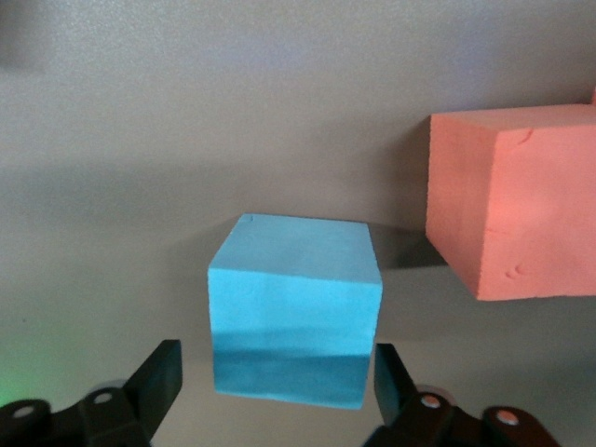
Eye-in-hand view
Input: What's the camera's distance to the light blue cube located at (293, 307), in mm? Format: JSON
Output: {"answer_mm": 127}
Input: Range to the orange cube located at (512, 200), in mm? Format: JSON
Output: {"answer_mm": 111}
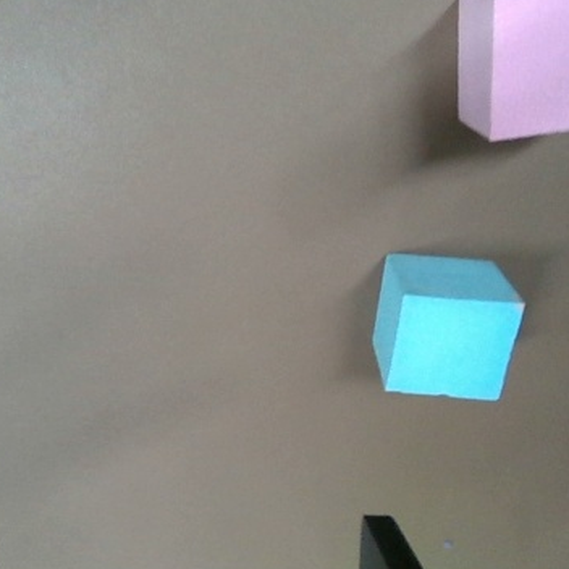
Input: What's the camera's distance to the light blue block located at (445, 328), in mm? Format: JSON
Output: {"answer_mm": 323}
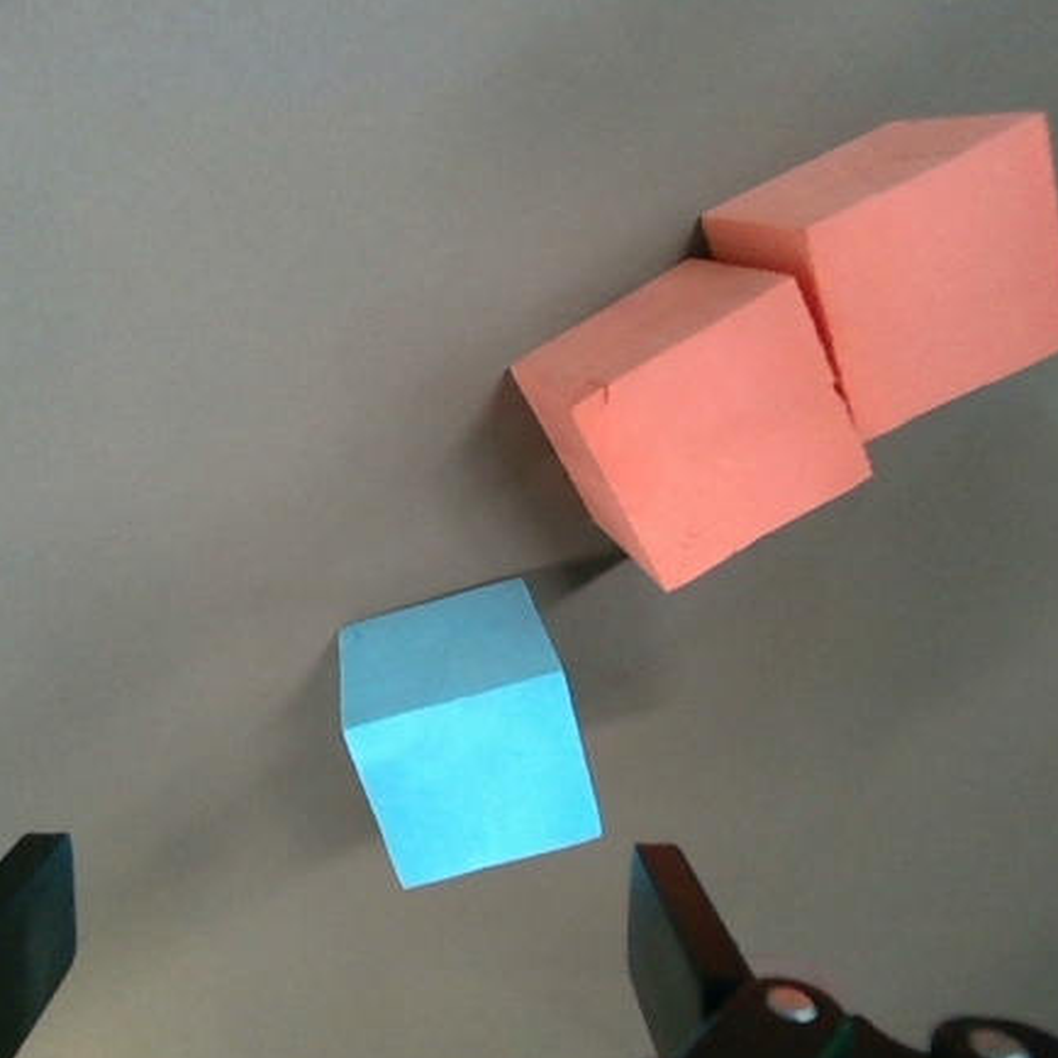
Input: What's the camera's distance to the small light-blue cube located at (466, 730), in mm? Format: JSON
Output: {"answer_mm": 252}
